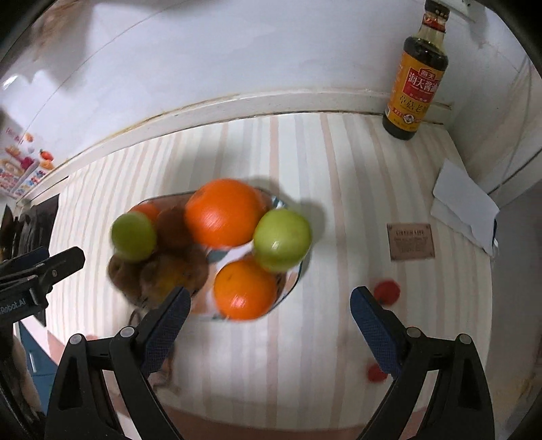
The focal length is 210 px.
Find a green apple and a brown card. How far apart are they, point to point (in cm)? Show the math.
Green apple: at (283, 239), depth ≈ 18.0 cm
Brown card: at (411, 242), depth ≈ 22.7 cm
Offset in the image plane ≈ 17.2 cm
Depth offset = 22.7 − 18.0 = 4.7 cm
Straight-line distance = √(offset in the image plane² + depth offset²) = √(17.2² + 4.7²) = 17.8 cm
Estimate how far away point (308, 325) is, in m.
0.22
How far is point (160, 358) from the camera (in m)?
0.07
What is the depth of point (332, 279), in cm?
23.1
